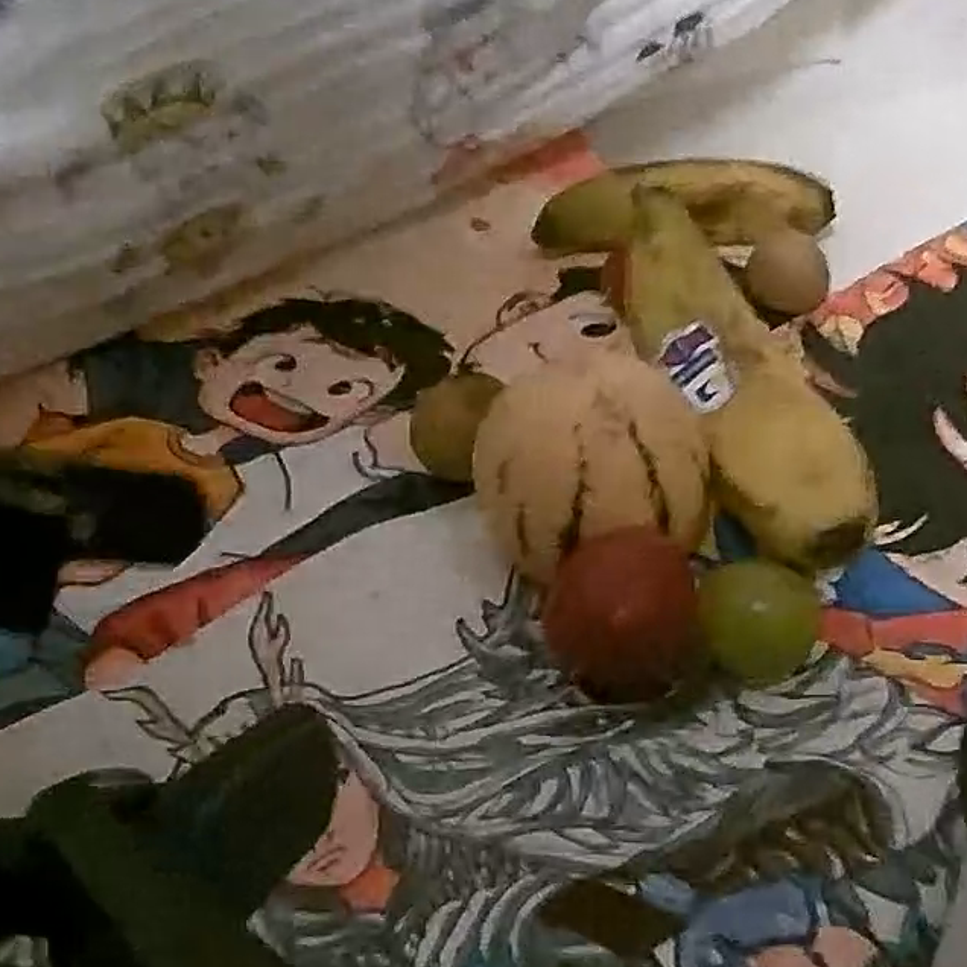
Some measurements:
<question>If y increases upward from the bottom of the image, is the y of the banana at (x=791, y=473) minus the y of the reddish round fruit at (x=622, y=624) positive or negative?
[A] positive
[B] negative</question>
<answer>A</answer>
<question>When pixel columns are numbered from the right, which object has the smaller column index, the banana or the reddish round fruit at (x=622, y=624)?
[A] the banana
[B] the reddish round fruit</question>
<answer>A</answer>
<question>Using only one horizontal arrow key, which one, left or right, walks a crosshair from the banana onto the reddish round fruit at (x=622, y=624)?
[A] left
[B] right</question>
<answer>A</answer>
